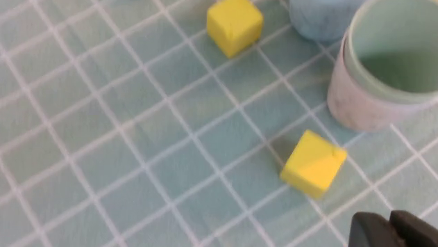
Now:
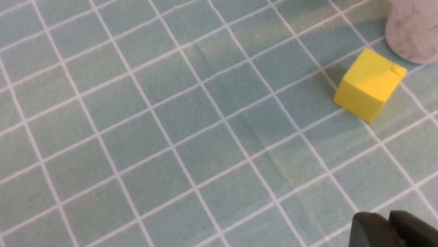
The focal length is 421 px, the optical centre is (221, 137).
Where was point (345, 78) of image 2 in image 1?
[288, 165]
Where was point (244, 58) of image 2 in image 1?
[187, 134]
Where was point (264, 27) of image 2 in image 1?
[206, 98]
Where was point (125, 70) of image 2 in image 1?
[64, 157]
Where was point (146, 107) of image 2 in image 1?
[88, 197]
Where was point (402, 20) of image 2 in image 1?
[341, 102]
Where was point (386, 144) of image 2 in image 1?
[331, 219]
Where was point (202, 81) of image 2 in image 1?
[145, 163]
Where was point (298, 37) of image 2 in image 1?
[241, 107]
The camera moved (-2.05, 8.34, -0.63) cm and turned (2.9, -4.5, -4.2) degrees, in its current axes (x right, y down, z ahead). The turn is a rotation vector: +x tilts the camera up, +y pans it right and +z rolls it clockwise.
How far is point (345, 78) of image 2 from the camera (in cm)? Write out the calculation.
In image 1: (288, 165)
Lens distortion: small
With the camera's turn undone = (288, 165) rotated by (-2.9, 4.5, 4.2) degrees = (320, 193)
Disparity in y = 193 - 78 = 115 px
Pixels from centre = 193 - 137 = 56 px
Depth = (focal length * move down - pixels from centre * move ahead) / disparity = (421 * 8.34 - 56 * (-0.63)) / 115 = (3511.14 - (-35.28)) / 115 = 3546.42 / 115 = 30.8 cm
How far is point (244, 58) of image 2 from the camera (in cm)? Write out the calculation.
In image 1: (187, 134)
Lens distortion: small
With the camera's turn undone = (187, 134) rotated by (-2.9, 4.5, 4.2) degrees = (220, 154)
Disparity in y = 154 - 58 = 96 px
Pixels from centre = 154 - 137 = 17 px
Depth = (focal length * move down - pixels from centre * move ahead) / disparity = (421 * 8.34 - 17 * (-0.63)) / 96 = (3511.14 - (-10.71)) / 96 = 3521.85 / 96 = 36.7 cm
